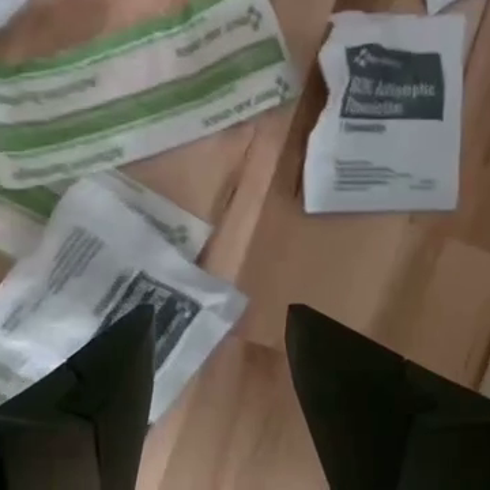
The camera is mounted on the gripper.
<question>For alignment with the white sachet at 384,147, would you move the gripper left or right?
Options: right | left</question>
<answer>right</answer>
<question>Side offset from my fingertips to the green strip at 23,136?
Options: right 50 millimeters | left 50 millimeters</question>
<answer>left 50 millimeters</answer>
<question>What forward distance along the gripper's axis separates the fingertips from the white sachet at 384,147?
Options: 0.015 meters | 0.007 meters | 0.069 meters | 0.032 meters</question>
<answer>0.032 meters</answer>
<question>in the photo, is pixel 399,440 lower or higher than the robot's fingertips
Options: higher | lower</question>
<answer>lower</answer>
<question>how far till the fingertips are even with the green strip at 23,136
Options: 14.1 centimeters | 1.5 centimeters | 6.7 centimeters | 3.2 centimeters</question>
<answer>1.5 centimeters</answer>
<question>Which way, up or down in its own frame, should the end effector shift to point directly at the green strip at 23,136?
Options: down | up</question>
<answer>up</answer>
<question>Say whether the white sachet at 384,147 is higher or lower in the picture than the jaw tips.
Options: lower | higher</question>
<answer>higher</answer>
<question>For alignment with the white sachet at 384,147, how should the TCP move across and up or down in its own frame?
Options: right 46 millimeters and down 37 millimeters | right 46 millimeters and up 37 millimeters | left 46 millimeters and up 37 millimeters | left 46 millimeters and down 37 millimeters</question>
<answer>right 46 millimeters and up 37 millimeters</answer>
